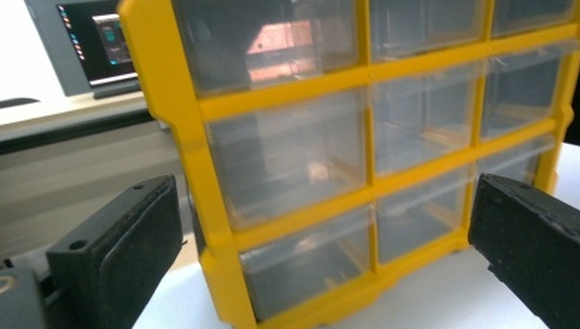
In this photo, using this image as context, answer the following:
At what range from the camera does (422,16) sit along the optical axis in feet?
0.72

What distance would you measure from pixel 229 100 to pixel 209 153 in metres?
0.03

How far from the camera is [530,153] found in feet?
1.06

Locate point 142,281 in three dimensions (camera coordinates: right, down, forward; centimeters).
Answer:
(-3.5, 2.8, 7.4)

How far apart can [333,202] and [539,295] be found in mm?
172

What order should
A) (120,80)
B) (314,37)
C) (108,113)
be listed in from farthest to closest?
(120,80) > (108,113) > (314,37)

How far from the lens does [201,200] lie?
0.19 metres

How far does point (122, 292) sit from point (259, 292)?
19.9 centimetres

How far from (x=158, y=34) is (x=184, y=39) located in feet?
0.05

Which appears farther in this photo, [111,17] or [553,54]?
[111,17]

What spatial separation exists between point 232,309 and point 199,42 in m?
0.18

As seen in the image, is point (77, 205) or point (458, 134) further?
point (77, 205)

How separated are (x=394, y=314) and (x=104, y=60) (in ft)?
4.71

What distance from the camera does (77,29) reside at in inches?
47.65

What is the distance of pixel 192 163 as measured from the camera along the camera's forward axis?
178 mm

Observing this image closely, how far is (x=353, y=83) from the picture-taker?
0.670 feet

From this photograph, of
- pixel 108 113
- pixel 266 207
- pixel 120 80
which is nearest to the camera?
pixel 266 207

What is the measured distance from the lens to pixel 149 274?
0.08 metres

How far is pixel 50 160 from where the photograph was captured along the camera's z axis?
3.457ft

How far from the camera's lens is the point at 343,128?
0.736ft

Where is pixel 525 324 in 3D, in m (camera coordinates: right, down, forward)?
(0.195, 0.132, 0.251)

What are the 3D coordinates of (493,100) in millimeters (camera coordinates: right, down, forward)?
(193, -61, 289)

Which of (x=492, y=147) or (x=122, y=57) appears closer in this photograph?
(x=492, y=147)
